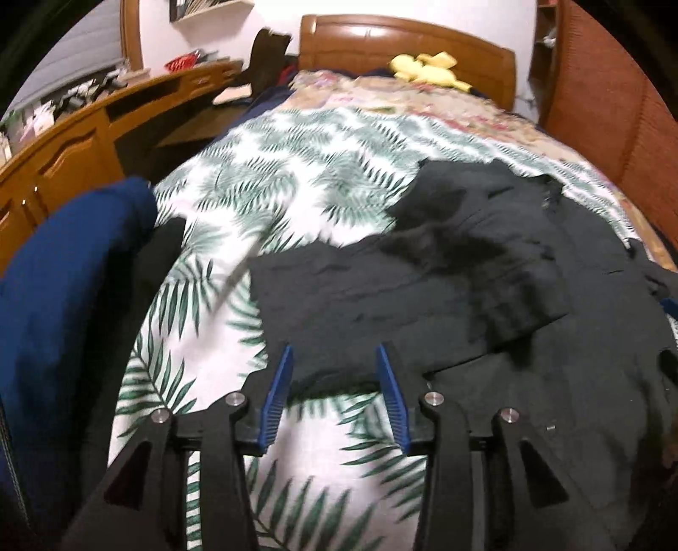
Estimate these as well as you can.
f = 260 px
> Camera-to-surface at column 454, row 118 range?
Estimated at 79.0 centimetres.
> Could you estimate how far the surface at column 244, row 357 is from the camera?
About 17.2 centimetres from the camera.
> Can you estimate how far the surface at column 176, row 134 is from the surface at column 409, row 293?
About 122.8 centimetres.
> please estimate depth for the surface at column 409, row 293
Roughly 18.9 centimetres.
> Length of the straight line joining the surface at column 203, row 289 and the surface at column 454, row 118?
That's roughly 104.3 centimetres.
> how far away is the surface at column 401, row 372 from the surface at column 330, row 476
About 8.3 centimetres apart.
> which is deeper the surface at column 330, row 476 or the surface at column 176, row 134
The surface at column 176, row 134, by depth.
